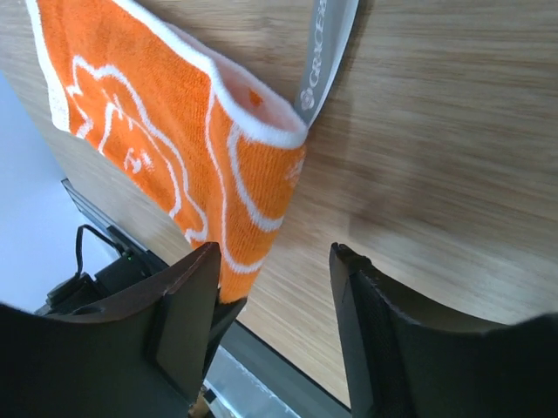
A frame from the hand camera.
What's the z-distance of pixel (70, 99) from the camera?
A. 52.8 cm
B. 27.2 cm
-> B
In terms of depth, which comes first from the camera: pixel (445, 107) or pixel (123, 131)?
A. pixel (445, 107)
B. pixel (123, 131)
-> A
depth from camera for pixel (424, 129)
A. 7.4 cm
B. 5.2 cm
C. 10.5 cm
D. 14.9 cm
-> C
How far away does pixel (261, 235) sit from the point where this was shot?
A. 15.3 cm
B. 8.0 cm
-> A
